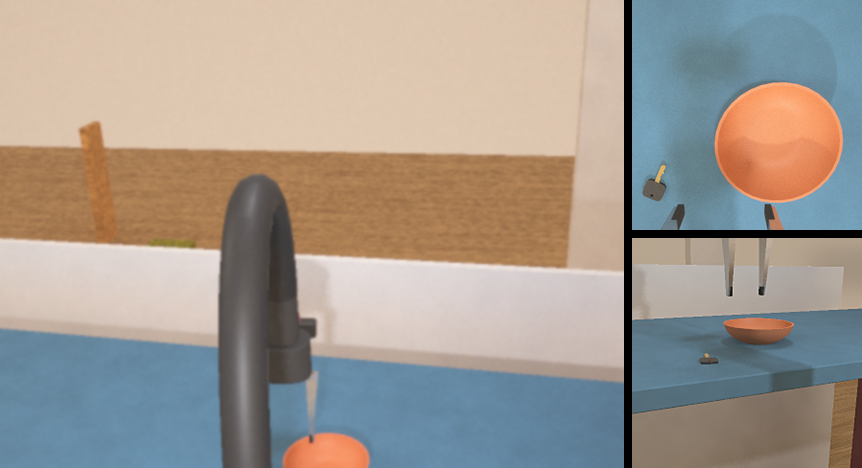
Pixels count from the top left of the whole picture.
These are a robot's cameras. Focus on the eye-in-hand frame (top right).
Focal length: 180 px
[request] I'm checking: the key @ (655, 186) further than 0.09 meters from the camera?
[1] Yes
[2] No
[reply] 1
